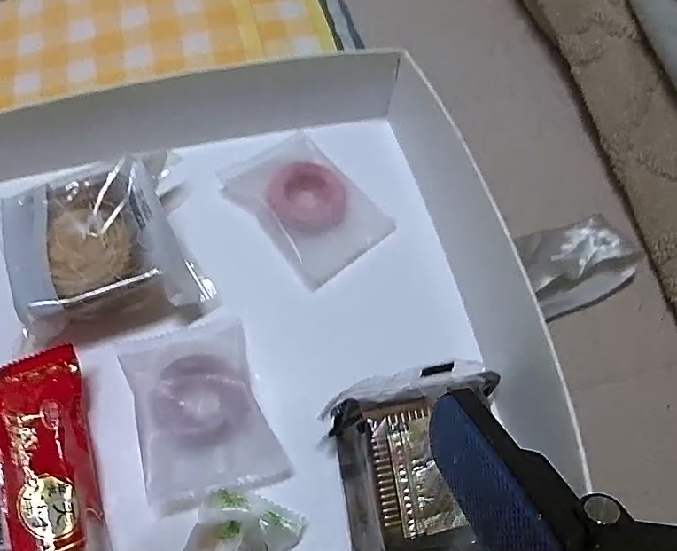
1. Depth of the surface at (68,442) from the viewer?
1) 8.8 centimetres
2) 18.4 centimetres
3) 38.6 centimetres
2
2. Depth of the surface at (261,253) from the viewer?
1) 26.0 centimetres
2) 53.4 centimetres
1
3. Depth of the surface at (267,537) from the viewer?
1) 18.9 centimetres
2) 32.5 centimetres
1
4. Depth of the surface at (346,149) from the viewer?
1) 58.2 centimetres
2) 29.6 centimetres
2
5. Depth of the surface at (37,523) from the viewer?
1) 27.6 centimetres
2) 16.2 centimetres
2
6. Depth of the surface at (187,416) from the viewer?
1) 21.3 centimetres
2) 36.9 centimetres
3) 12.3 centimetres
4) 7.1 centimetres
1
